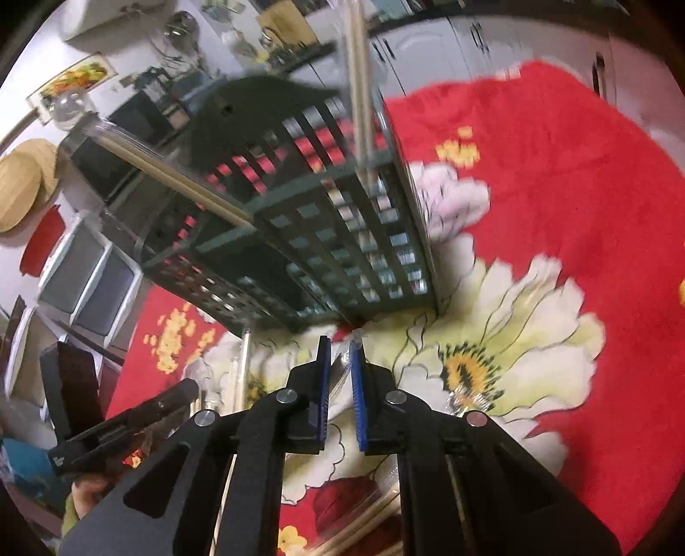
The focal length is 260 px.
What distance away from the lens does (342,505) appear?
0.108 meters

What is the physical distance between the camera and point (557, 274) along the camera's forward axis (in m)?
0.119

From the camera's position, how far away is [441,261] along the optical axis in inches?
6.70

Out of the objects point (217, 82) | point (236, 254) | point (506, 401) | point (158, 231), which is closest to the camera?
point (506, 401)

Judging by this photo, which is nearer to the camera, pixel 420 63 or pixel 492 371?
pixel 492 371

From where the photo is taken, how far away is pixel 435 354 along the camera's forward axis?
13.8 cm

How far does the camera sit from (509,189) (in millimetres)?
168

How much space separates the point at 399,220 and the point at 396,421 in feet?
0.238

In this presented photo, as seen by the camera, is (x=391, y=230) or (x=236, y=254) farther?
(x=236, y=254)

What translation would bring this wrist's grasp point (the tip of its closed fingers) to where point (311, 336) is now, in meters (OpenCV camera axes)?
(-0.022, 0.004, 0.057)

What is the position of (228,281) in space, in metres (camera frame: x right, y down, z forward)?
(-0.067, 0.000, 0.148)

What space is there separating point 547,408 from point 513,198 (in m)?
0.149

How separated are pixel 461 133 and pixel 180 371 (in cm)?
40.9

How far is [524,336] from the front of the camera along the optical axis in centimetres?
11.5

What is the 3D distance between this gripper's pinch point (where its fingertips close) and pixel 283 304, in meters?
0.063

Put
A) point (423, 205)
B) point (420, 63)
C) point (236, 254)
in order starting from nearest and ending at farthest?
point (236, 254) → point (423, 205) → point (420, 63)

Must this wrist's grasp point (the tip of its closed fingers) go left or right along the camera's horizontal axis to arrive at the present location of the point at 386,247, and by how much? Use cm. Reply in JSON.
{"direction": "right", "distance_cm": 1.9}

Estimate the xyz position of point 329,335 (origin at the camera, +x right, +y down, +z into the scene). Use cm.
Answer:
(-0.8, 3.8, 18.1)

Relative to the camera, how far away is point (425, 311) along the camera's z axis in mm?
155

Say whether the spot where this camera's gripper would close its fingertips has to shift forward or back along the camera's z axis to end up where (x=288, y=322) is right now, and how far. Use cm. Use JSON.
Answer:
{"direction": "forward", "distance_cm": 6.3}

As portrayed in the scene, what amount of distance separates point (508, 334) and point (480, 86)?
38.1 cm

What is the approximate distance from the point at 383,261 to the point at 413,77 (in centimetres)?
152.8

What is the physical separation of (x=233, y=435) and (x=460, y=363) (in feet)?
0.382

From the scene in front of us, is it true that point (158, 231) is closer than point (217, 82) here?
Yes

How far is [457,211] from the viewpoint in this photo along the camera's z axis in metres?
0.183

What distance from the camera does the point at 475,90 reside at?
0.273 m

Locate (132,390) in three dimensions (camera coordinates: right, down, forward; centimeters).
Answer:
(-31.4, 16.6, 27.9)
